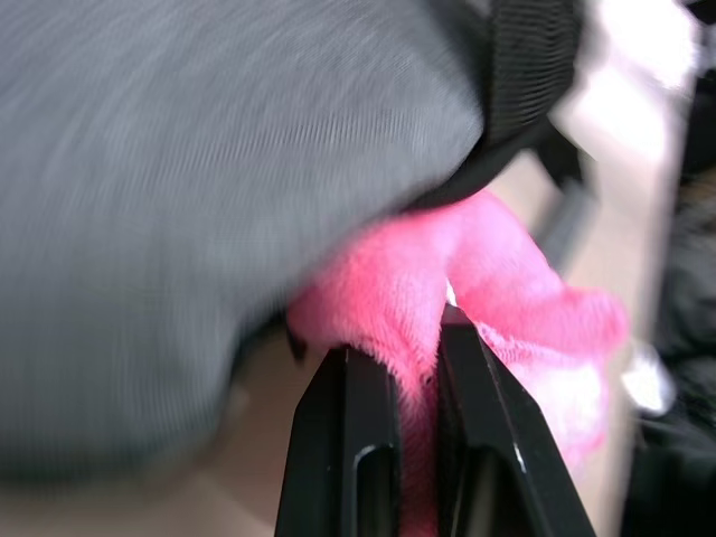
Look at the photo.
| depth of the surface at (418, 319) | 7.4 cm |
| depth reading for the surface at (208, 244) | 6.5 cm |
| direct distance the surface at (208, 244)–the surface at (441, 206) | 5.0 cm |
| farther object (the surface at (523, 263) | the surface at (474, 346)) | The surface at (523, 263) |
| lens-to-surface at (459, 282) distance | 10.3 cm |
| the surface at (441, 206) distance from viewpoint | 9.4 cm |
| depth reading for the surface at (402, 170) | 7.8 cm |
